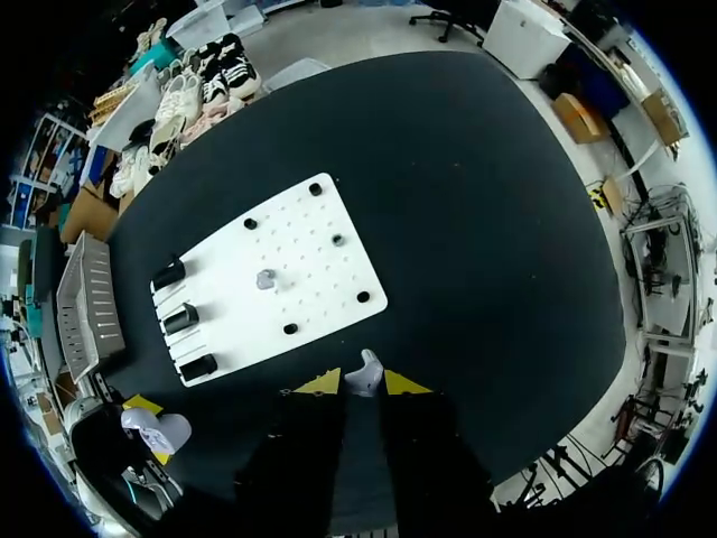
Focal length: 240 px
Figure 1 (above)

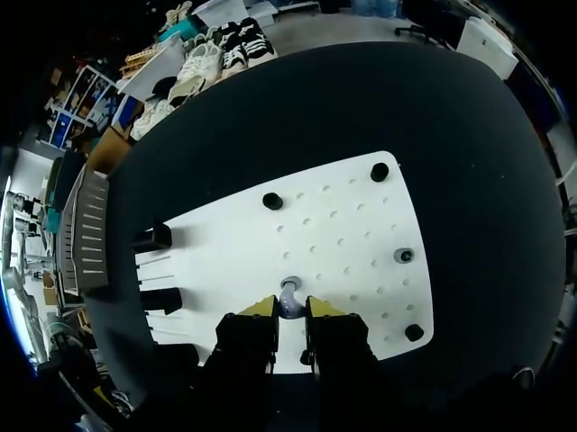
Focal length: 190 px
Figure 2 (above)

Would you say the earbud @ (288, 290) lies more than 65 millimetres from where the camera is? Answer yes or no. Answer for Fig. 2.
yes
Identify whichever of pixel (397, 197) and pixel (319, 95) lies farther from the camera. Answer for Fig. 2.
pixel (319, 95)
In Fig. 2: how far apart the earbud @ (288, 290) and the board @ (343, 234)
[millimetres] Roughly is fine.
54
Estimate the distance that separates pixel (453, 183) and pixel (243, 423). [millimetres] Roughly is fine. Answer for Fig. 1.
392
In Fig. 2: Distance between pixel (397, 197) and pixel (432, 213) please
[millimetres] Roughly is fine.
36
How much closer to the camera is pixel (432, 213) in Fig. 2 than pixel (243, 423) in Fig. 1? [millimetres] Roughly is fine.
118
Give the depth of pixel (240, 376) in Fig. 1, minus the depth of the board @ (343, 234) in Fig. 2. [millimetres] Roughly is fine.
112
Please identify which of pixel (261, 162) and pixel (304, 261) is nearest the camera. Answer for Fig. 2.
pixel (304, 261)
